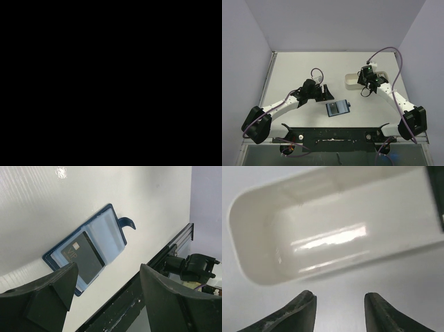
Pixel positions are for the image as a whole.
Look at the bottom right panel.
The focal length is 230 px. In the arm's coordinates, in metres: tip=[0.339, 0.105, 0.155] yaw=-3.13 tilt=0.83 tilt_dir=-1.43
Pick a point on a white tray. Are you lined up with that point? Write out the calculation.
White tray: at (247, 245)
Going straight down, the gripper lands at: (358, 277)
Error right in the image ≈ -0.136 m
Error up in the image ≈ 0.041 m
Image right, in the arm's axes = (cos(yaw), sin(yaw)) = (cos(-3.13), sin(-3.13)) = (-1.000, -0.012)
Image up, in the arm's axes = (-sin(yaw), cos(yaw)) = (0.012, -1.000)
Move = error right * image right + error up * image up = -0.136 * (-1.000, -0.012) + 0.041 * (0.012, -1.000) = (0.136, -0.039) m
Goal = tip + move = (0.339, 0.105) + (0.136, -0.039) = (0.475, 0.066) m
Distance to move = sqrt(0.136^2 + (-0.039)^2) = 0.141 m
Lined up (within 0.02 m)? 0.141 >= 0.02, so no
